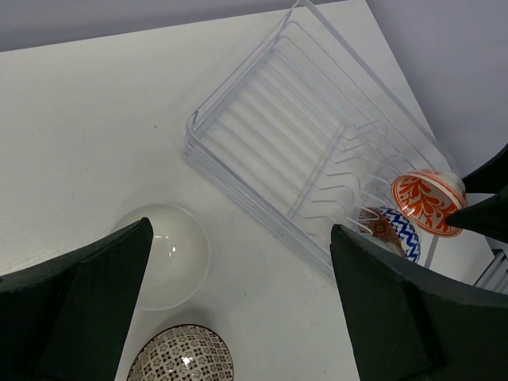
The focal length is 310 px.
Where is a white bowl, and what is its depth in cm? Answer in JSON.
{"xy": [178, 261], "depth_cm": 39.3}
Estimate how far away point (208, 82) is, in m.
0.492
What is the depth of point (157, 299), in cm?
34.5
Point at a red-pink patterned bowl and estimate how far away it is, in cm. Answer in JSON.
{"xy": [427, 194], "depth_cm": 43.8}
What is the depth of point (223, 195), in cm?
46.2
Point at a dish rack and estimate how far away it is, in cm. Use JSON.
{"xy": [302, 136], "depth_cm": 55.4}
